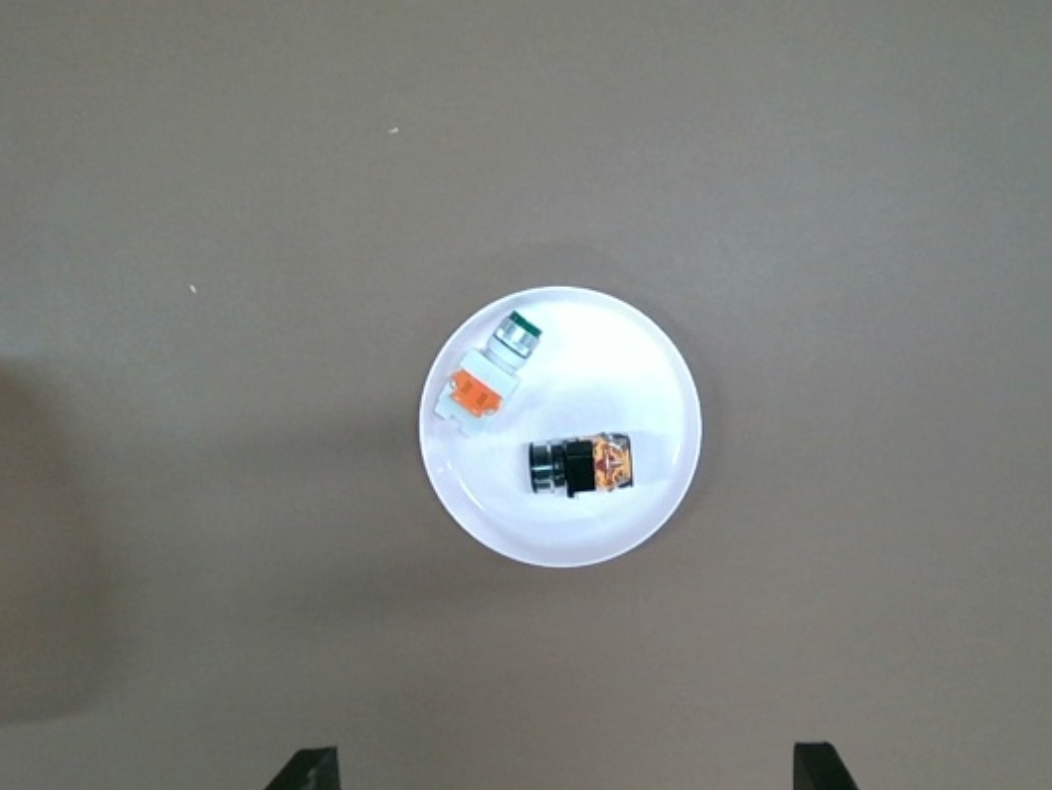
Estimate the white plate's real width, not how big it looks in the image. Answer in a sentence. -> The span of the white plate from edge to edge is 0.184 m.
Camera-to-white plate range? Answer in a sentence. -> The camera sees the white plate at a depth of 0.510 m.
